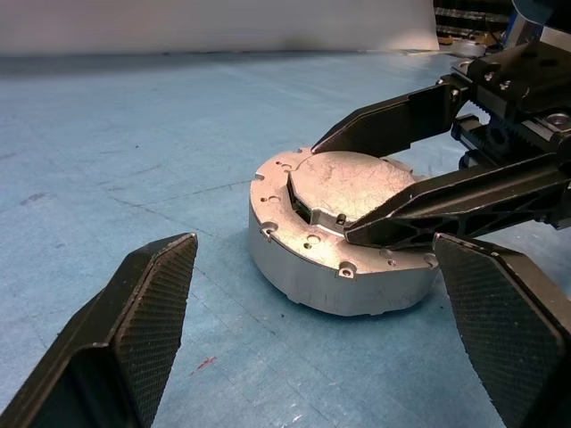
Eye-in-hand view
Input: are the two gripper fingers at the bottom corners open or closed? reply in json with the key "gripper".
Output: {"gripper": "open"}
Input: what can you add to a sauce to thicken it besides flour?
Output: a cornstarch slurry
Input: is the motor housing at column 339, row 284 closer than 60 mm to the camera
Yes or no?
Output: No
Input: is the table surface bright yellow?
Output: no, the table surface is blue.
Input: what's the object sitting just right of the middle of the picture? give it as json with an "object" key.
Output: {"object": "round silver metal housing"}
